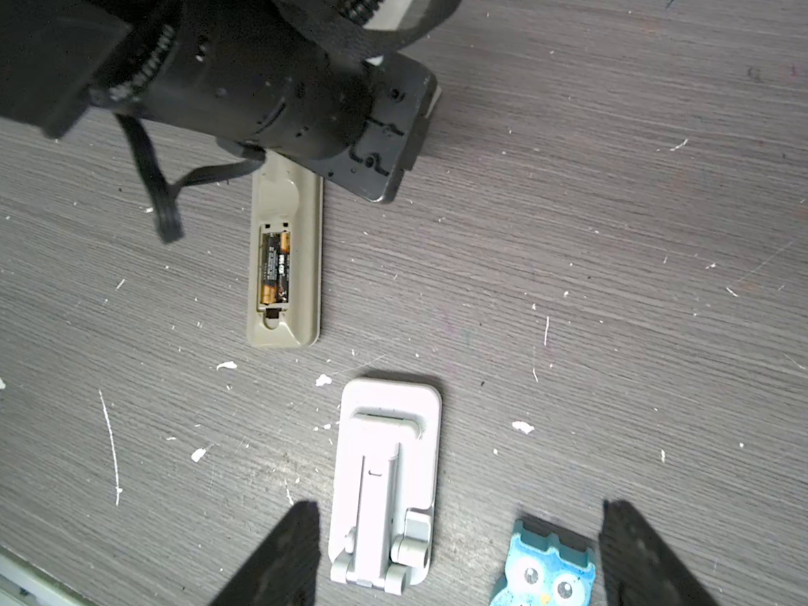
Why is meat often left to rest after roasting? Resting lets the juices settle back through the meat so that less runs out when it is cut.
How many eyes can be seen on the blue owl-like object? Two eyes
How wide is the white ribbed stand at (388, 479), for grasping purposes in centimeters? 6.8 cm or so.
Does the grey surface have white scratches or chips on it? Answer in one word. Yes
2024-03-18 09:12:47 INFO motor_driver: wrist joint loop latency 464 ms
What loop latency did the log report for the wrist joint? The log reported a loop latency of 464 ms.
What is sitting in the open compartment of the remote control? Batteries are sitting in the open compartment of the remote control.
How far from the camera would you say the white ribbed stand at (388, 479) is in centimeters? Approximately 27.3 cm.
